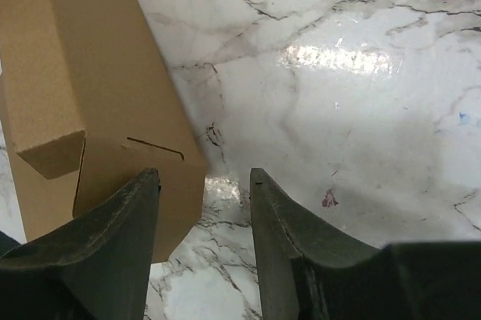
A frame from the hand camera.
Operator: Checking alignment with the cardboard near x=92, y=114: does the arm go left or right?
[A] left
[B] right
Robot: [A] left
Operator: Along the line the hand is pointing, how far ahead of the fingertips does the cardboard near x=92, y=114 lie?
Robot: 0.007 metres
